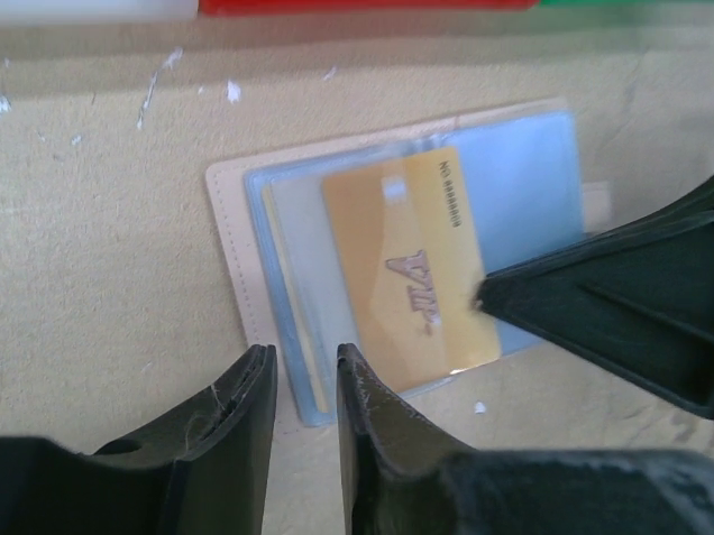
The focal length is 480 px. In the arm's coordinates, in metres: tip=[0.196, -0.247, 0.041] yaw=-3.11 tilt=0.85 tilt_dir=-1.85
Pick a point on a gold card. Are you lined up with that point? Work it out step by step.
Gold card: pixel (397, 258)
Going straight down, the gripper lands at: (281, 339)
Error right in the image: about 0.041 m
Error up in the image: about 0.030 m
Image right, in the arm's axes = (cos(yaw), sin(yaw)) = (cos(-3.11), sin(-3.11)) = (-1.000, -0.032)
Image up, in the arm's axes = (-sin(yaw), cos(yaw)) = (0.032, -1.000)
Move = error right * image right + error up * image up = 0.041 * (-1.000, -0.032) + 0.030 * (0.032, -1.000) = (-0.040, -0.031) m
New position = tip + move = (0.196, -0.247) + (-0.040, -0.031) = (0.156, -0.278) m
Distance to move = sqrt((-0.040)^2 + (-0.031)^2) = 0.051 m
Lined up (within 0.02 m)? 0.051 >= 0.02, so no
